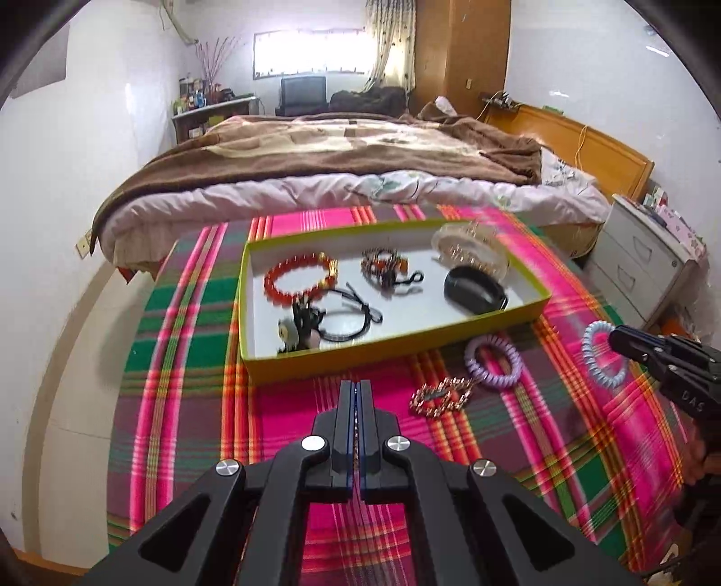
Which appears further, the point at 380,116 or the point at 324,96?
the point at 324,96

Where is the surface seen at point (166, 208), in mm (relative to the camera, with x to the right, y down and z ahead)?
(-455, -255, 509)

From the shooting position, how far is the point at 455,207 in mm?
422

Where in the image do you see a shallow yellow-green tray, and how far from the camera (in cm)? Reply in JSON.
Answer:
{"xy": [396, 347], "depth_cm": 19.7}

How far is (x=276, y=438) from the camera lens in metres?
0.16

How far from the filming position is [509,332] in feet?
0.77

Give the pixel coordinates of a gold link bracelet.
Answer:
(444, 395)

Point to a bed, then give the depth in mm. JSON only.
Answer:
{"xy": [342, 162], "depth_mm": 705}

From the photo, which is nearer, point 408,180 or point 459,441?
point 459,441

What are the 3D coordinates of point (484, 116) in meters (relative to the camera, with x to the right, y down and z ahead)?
(1.017, -1.592, 1.612)

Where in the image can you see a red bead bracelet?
[299, 280]

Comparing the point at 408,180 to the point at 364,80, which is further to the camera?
the point at 364,80

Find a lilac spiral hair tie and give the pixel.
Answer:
(493, 360)

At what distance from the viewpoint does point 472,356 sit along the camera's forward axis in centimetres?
20.8

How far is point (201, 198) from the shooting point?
0.54 meters

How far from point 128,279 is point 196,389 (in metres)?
0.77

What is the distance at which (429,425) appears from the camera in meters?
0.17

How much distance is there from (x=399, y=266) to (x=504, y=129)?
2131 millimetres

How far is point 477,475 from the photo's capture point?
0.06m

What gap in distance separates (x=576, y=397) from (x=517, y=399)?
71mm

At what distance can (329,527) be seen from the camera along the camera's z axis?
125 millimetres

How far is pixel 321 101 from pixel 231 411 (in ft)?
9.11

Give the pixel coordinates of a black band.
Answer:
(472, 288)
